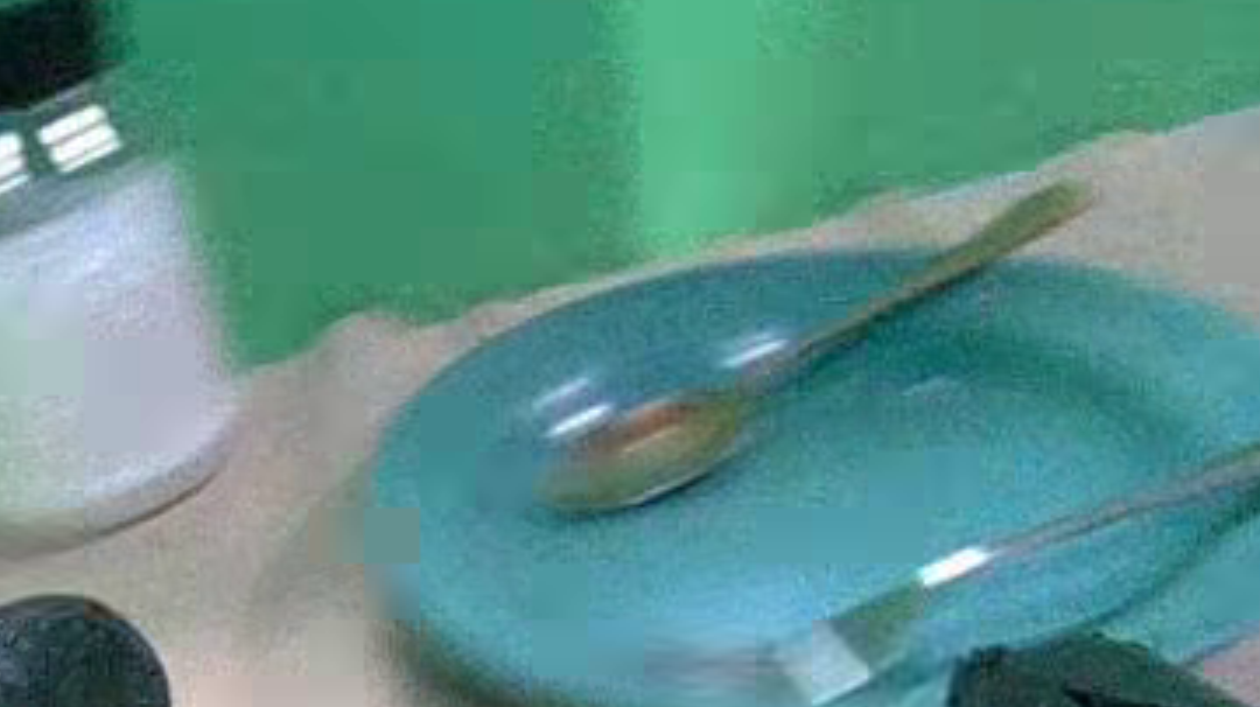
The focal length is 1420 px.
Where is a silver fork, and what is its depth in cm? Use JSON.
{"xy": [852, 649], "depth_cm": 30.5}
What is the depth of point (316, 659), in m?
0.346
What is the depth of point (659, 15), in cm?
49.7
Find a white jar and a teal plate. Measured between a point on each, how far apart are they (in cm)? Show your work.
White jar: pixel (26, 285), depth: about 39.0 cm
Teal plate: pixel (1037, 390), depth: about 37.2 cm
Difference across the image: about 27.3 cm
Depth difference = 39.0 - 37.2 = 1.8 cm
Straight-line distance = sqrt(difference across the image^2 + depth difference^2) = sqrt(27.3^2 + 1.8^2) = 27.4 cm
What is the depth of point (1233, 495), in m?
0.300
